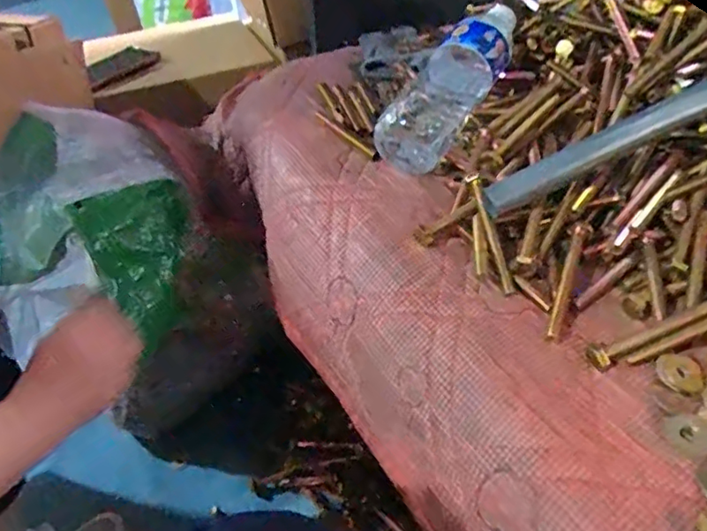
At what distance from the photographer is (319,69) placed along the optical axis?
62.2 cm

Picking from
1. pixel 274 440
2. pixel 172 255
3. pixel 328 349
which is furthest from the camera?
pixel 274 440

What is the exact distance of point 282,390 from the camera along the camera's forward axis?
819mm

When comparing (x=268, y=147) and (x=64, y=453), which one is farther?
(x=64, y=453)

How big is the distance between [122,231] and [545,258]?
441mm

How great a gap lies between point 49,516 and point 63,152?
50.1 centimetres

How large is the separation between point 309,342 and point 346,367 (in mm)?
64

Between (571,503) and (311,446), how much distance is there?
55.3 centimetres

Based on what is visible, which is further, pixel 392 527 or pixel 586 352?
pixel 392 527

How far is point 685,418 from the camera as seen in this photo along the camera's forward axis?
319 mm

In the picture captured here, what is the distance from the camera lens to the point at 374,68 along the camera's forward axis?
58.8cm

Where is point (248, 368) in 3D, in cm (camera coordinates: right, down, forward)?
(-15.1, 14.9, 81.7)

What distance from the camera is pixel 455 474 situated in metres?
0.34

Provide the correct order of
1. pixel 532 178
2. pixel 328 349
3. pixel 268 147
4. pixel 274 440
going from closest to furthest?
1. pixel 532 178
2. pixel 328 349
3. pixel 268 147
4. pixel 274 440

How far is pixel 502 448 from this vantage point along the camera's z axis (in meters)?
0.33

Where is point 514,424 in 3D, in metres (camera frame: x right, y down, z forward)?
(0.092, 0.091, 0.326)

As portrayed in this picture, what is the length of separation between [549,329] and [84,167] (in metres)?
0.52

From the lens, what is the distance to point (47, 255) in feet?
2.04

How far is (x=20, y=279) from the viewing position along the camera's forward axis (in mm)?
597

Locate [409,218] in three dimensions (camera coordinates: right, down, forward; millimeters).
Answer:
(45, -37, 447)

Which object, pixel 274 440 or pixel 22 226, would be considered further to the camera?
pixel 274 440

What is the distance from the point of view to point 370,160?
513 mm

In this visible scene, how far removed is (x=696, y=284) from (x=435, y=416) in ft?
0.65
